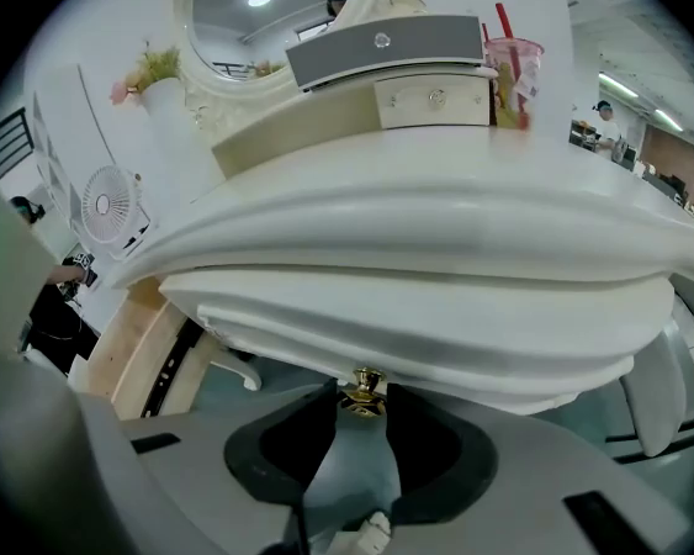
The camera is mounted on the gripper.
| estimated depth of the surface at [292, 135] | 34.7 cm |
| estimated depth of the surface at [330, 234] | 5.5 cm |
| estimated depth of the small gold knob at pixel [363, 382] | 9.3 cm |
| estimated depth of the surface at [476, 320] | 5.8 cm |
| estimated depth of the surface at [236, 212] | 7.1 cm |
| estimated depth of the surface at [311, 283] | 9.0 cm |
